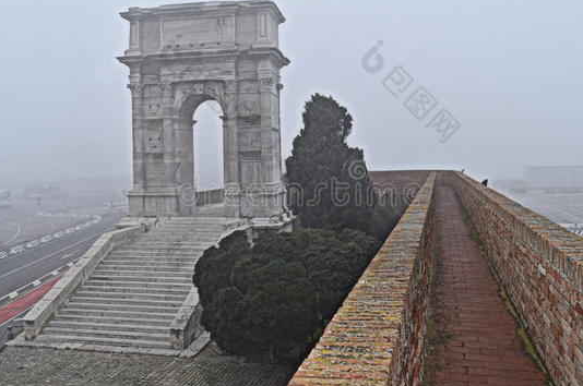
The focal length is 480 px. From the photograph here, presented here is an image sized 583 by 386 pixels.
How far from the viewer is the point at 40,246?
54008 millimetres

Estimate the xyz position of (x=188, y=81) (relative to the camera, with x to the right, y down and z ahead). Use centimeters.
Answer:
(-470, -511, 2172)

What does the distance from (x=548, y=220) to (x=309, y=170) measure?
1771 cm

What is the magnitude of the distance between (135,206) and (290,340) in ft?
42.1

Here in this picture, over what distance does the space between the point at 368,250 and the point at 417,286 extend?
9.25 meters

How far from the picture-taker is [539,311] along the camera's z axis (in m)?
5.35

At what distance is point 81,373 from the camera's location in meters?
13.1

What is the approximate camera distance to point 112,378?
12.7 metres

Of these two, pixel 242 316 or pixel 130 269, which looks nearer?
pixel 242 316

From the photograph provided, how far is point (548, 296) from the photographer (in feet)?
16.6

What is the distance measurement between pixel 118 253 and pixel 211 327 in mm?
7691

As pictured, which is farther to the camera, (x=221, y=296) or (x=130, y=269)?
(x=130, y=269)

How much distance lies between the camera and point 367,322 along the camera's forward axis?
11.0ft

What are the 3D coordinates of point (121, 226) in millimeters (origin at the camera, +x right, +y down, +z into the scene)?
(-7572, 1479, 21494)

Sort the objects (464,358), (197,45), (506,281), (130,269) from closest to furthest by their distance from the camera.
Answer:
(464,358)
(506,281)
(130,269)
(197,45)

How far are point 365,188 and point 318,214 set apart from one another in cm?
282

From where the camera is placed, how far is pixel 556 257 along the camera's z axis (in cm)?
476

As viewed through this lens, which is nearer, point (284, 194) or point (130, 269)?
point (130, 269)

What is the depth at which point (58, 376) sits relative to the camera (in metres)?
12.9

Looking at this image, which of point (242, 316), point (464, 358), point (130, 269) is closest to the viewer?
point (464, 358)

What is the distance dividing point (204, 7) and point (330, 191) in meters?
10.5

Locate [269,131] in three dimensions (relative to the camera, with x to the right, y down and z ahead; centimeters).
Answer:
(-101, -280, 2156)

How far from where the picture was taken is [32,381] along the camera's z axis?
42.0ft
